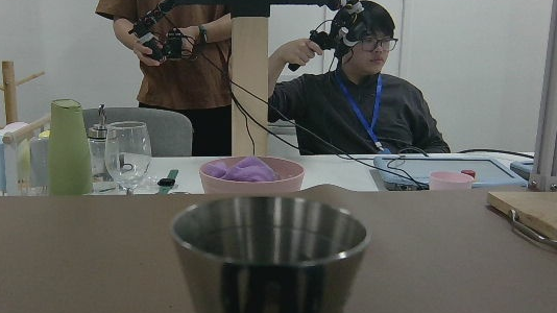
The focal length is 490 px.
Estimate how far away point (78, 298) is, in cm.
43.1
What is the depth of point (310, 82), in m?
1.745
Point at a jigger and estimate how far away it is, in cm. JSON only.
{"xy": [270, 264], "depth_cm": 15.2}
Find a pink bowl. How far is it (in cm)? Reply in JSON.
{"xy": [245, 187], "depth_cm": 80.4}
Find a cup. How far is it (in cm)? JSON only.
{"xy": [442, 181], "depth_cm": 87.8}
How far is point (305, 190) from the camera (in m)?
0.723
